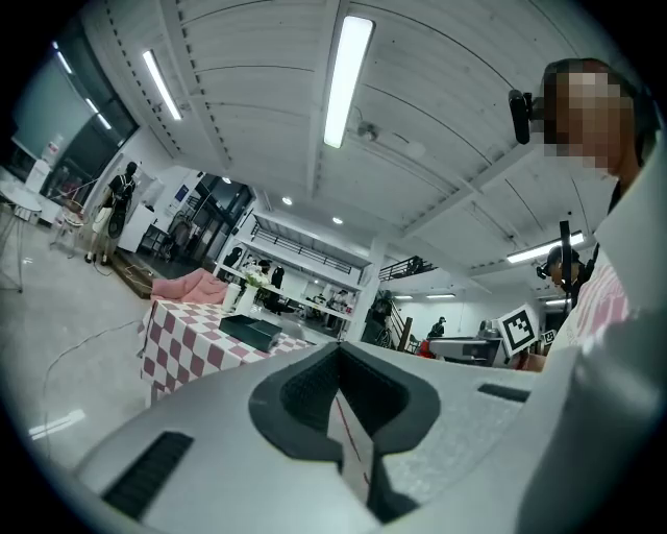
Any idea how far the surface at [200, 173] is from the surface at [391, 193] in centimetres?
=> About 538 centimeters, straight-line.
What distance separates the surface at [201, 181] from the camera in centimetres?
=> It's about 385 centimeters away.
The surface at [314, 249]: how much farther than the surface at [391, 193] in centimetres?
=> My estimate is 47 centimeters.
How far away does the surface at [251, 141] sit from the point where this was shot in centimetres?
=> Close to 199 centimeters.
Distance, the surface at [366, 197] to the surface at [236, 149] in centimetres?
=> My estimate is 257 centimeters.
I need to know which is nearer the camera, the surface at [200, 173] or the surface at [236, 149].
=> The surface at [236, 149] is closest.
